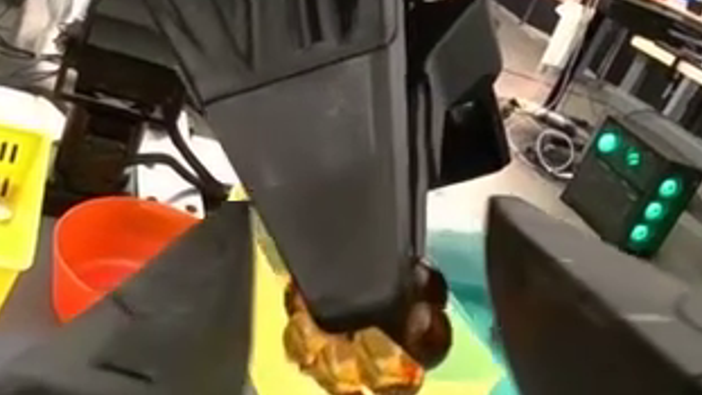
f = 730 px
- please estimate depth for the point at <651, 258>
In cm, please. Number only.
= 330.6
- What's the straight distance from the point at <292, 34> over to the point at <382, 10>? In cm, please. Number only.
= 1.5
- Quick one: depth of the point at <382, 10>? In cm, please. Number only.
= 11.0
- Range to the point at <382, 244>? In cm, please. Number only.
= 10.5
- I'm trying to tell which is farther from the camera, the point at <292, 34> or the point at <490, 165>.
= point at <490, 165>
